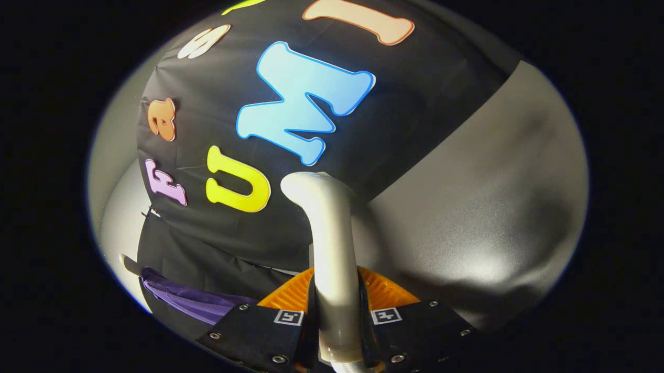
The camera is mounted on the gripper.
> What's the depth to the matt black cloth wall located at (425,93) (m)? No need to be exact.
0.33 meters
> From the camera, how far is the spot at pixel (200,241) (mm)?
812 millimeters
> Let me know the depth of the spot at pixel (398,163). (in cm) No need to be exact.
47 centimeters
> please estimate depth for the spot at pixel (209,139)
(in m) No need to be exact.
0.44 meters
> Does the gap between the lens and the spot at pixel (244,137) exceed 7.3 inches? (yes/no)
yes
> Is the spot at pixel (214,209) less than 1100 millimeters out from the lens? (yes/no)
yes
